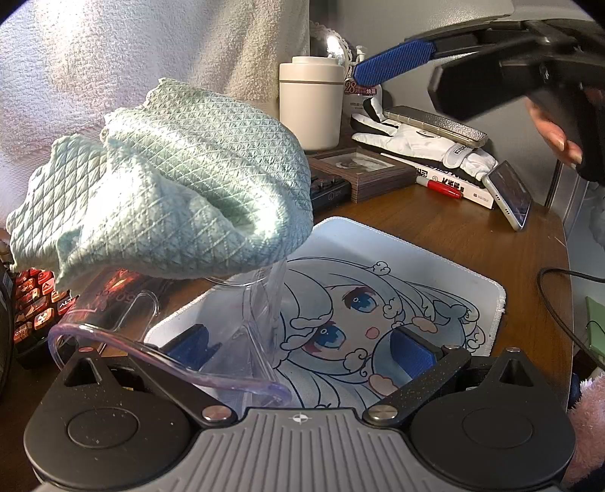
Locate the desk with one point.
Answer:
[454,223]

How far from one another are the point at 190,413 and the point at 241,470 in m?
0.02

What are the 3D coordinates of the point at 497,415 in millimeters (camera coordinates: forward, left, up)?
(47, -45, -38)

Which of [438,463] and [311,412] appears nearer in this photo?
[438,463]

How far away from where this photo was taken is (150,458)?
0.04 m

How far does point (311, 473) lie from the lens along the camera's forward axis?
39mm

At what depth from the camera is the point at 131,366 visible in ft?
0.24

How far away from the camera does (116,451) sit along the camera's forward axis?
0.114ft

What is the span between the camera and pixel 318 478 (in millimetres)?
38

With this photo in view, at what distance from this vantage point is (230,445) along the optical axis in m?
0.05

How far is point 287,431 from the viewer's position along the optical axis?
0.170 ft

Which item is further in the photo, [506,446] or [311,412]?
[311,412]

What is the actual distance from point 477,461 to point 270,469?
39 millimetres

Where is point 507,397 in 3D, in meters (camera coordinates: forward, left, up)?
(0.052, -0.052, -0.037)

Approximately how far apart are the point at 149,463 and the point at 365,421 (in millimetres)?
47

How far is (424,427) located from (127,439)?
0.211 feet

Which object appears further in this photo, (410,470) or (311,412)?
(311,412)

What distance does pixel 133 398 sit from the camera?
0.179ft
